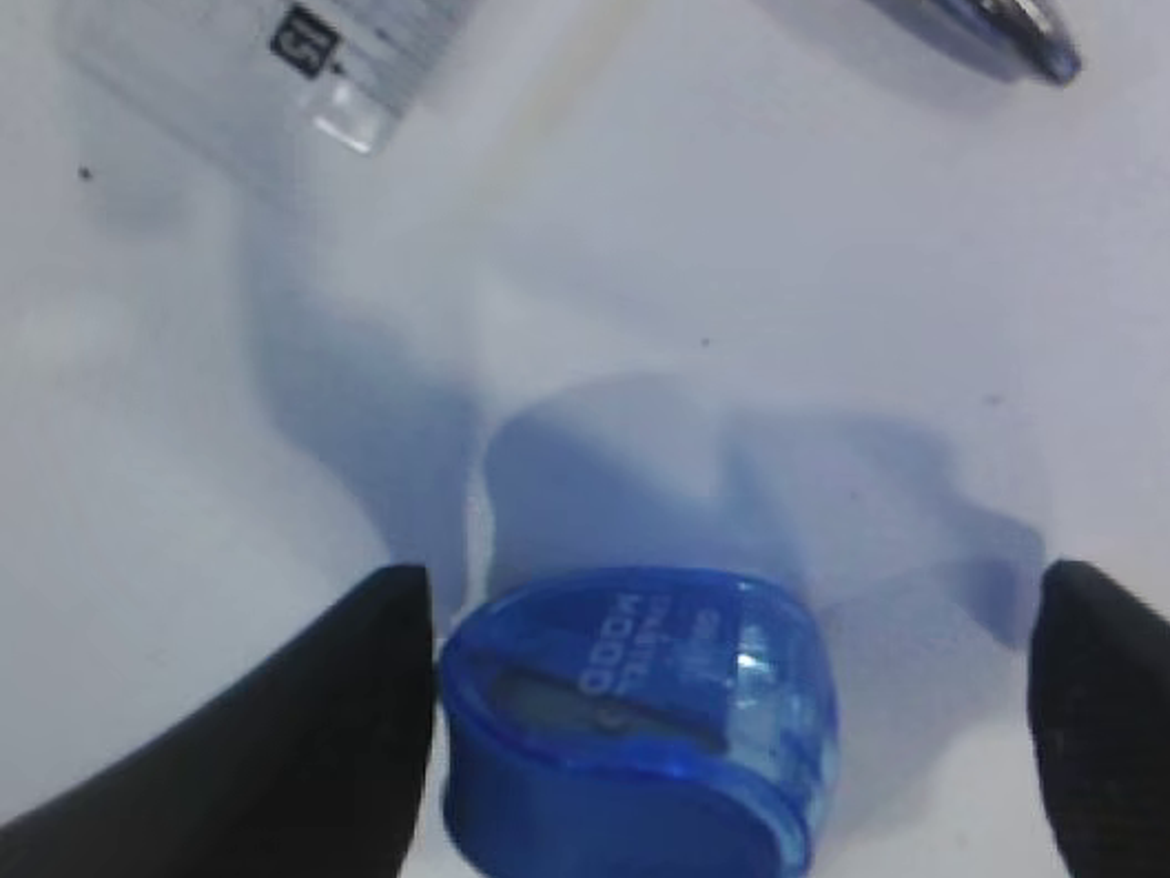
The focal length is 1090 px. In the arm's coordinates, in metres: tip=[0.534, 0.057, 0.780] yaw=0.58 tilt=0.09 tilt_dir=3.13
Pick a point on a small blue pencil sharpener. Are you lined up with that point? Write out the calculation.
Small blue pencil sharpener: pixel (643, 712)
Going straight down, the gripper lands at: (731, 641)
Offset right in the image ≈ -0.006 m
Offset up in the image ≈ 0.007 m, ignoring height (the point only appears below the landing spot because of the viewpoint)
Image right, in the arm's axes = (cos(yaw), sin(yaw)) = (cos(0.58), sin(0.58)) = (0.836, 0.548)
Image up, in the arm's axes = (-sin(yaw), cos(yaw)) = (-0.548, 0.836)
Move = offset right · image right + offset up · image up = -0.006 · (0.836, 0.548) + 0.007 · (-0.548, 0.836) = (-0.009, 0.003) m
New position = tip + move = (0.534, 0.057) + (-0.009, 0.003) = (0.525, 0.060) m
Distance to move = √((-0.009)² + 0.003²) = 0.009 m
Lined up (within 0.02 m)? 0.009 < 0.02, so yes
